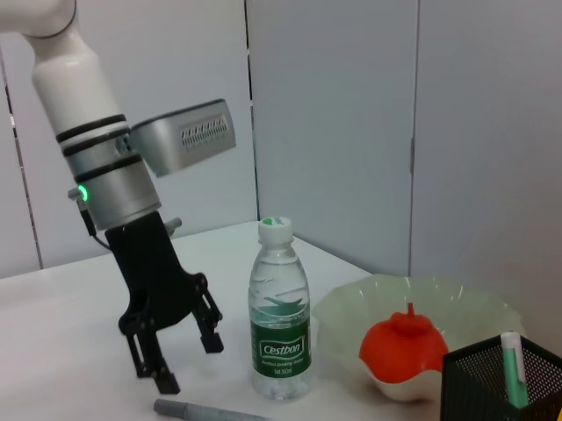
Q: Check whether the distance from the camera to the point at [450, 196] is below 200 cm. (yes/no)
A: Yes.
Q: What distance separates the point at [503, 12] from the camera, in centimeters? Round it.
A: 55 cm.
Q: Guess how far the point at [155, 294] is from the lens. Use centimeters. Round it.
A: 46 cm.
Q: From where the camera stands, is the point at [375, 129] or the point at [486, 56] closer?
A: The point at [486, 56].
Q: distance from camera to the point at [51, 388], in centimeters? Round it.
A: 56 cm.
